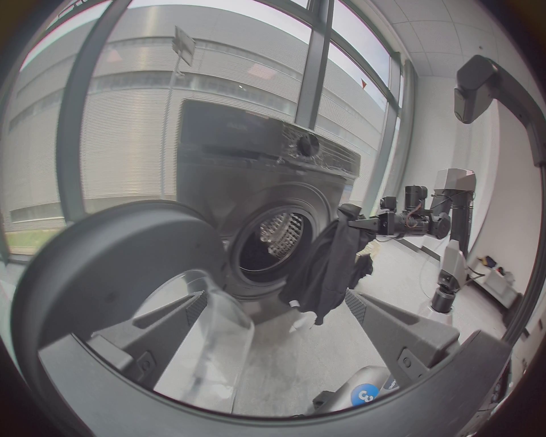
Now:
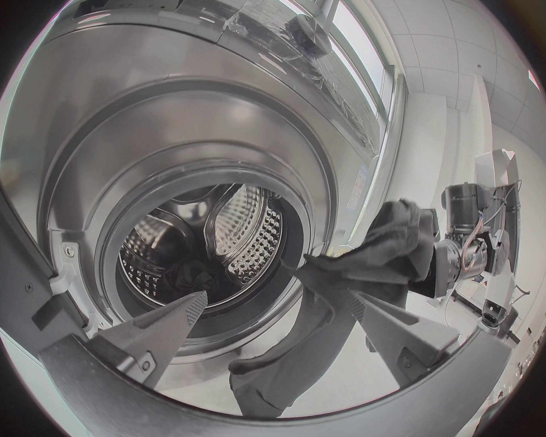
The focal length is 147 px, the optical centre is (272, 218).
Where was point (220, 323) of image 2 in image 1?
[272, 276]
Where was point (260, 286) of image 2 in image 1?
[292, 256]
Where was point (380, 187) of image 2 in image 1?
[396, 171]
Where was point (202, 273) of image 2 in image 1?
[259, 251]
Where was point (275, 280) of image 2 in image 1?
[301, 252]
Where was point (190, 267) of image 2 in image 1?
[252, 248]
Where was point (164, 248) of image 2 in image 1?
hidden
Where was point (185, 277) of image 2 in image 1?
[250, 254]
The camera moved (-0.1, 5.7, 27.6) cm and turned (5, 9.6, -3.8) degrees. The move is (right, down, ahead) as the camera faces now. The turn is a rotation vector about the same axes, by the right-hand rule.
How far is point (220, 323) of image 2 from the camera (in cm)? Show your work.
In image 1: (272, 276)
Lens distortion: too large to triangulate
Depth ~ 26.0 cm
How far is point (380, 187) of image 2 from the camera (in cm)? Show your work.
In image 1: (396, 171)
Lens distortion: too large to triangulate
Depth ~ 170.2 cm
